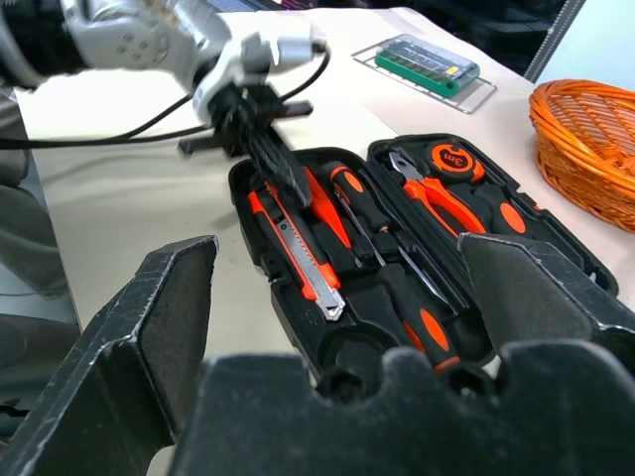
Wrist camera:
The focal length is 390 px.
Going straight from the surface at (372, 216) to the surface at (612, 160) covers 36.9 centimetres.
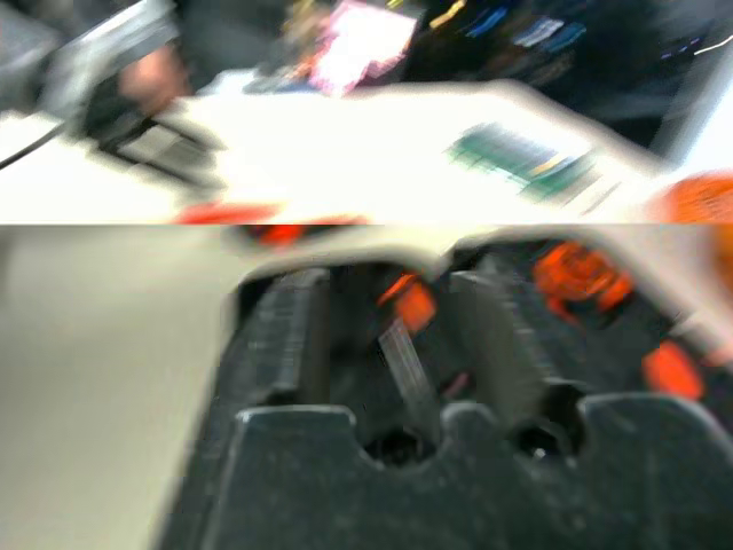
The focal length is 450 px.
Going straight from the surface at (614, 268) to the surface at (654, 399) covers 30.9 centimetres.
